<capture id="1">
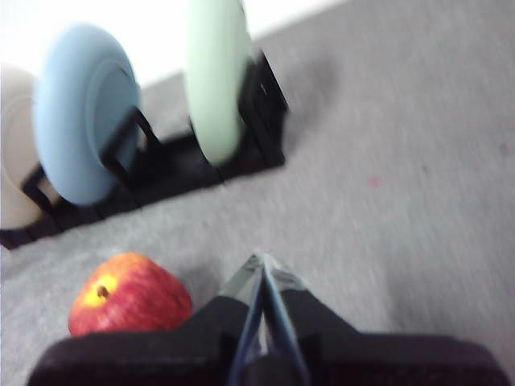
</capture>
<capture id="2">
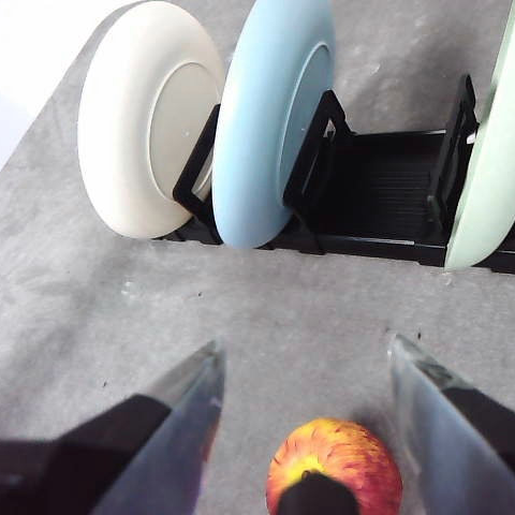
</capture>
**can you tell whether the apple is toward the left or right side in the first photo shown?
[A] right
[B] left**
[B] left

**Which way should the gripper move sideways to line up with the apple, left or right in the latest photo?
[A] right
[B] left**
[A] right

